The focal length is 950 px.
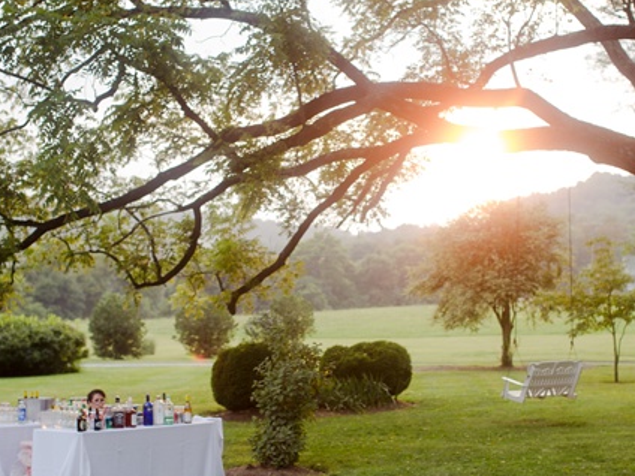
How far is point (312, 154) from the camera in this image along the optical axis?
21259 millimetres

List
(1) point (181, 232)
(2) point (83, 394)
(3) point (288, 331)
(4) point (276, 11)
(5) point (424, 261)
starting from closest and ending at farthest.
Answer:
(3) point (288, 331), (4) point (276, 11), (1) point (181, 232), (2) point (83, 394), (5) point (424, 261)

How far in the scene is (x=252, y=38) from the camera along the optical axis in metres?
14.0

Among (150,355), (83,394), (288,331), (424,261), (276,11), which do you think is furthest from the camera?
(150,355)

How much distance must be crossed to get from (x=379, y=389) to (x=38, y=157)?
34.0 ft

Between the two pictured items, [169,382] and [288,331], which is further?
[169,382]

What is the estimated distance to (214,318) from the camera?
1759 inches

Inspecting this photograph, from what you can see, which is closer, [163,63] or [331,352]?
[163,63]

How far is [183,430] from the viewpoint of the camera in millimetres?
10512

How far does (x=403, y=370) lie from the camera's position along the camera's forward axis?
2107cm

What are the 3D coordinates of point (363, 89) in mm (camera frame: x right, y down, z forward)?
(787, -2562, 16343)

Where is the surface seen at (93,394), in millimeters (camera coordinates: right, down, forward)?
(-2460, 1721, 10444)

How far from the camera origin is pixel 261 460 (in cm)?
1188

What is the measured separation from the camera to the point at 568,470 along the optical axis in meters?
11.4

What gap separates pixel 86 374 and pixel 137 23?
81.7 ft

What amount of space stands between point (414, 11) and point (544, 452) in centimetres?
849

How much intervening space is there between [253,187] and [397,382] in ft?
25.3

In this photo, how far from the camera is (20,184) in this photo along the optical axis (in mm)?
15864

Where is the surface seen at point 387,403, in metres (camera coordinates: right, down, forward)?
(1.54, 3.66, 20.83)

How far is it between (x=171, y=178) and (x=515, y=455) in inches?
287

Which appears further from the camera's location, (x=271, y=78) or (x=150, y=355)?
(x=150, y=355)

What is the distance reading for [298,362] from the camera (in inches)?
468

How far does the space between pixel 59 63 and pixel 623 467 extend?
9.32 meters
